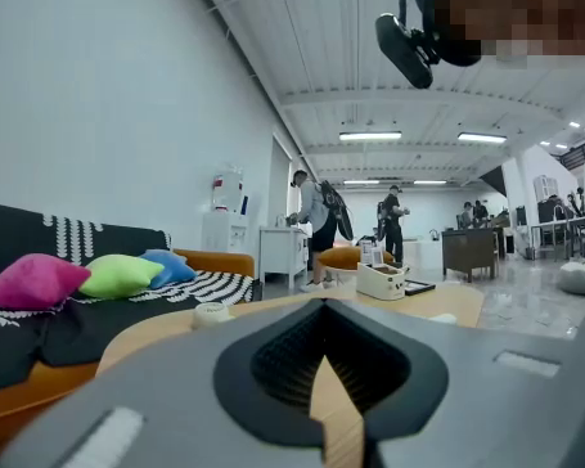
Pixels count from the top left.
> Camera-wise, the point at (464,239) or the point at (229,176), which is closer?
The point at (229,176).
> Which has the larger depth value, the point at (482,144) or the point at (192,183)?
The point at (482,144).
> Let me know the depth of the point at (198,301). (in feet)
~2.5ft.
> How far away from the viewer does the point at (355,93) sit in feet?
~7.7ft.
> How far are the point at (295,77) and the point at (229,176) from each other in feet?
~6.2ft.
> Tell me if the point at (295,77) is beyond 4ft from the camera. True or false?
True.
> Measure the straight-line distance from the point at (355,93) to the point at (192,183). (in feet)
~8.4ft.
